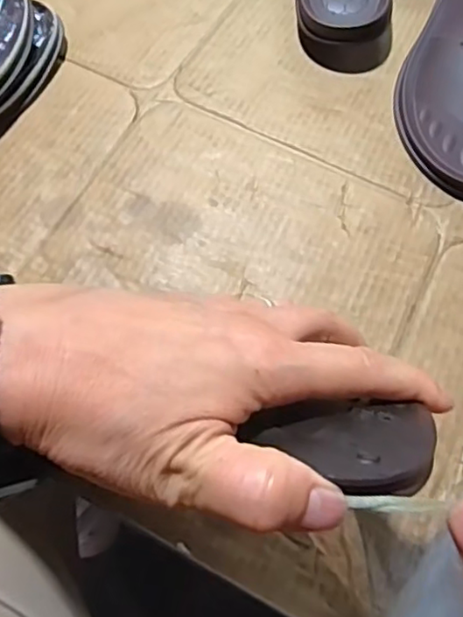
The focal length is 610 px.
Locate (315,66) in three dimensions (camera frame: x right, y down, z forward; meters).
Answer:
(0.068, -0.195, 0.465)

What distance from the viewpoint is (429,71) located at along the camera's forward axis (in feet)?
1.451

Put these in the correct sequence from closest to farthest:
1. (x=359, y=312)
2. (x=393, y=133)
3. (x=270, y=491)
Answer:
1. (x=270, y=491)
2. (x=359, y=312)
3. (x=393, y=133)

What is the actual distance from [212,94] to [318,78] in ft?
0.283

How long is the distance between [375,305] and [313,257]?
0.166ft

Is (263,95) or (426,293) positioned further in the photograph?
(263,95)

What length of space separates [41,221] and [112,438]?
0.864 ft

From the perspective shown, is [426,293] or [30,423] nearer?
[30,423]

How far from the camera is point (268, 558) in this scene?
0.349 meters

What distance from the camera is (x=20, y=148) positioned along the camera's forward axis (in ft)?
1.447

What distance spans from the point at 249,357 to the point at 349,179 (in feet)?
0.807

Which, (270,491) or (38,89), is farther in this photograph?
(38,89)

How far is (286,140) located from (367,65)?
0.105 meters

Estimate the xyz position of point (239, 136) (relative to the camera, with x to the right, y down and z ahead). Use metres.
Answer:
(0.006, -0.126, 0.435)

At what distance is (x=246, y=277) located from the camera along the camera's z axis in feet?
1.307

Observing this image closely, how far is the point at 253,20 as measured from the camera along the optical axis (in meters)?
0.481

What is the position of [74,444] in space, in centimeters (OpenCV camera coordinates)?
(-4.6, 3.9, 19.6)

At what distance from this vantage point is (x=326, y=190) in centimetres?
41.8

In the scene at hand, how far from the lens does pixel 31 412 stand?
193 mm

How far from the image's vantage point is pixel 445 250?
40.2 centimetres

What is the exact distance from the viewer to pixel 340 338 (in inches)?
10.58

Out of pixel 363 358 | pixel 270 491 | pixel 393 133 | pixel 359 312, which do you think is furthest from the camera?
pixel 393 133
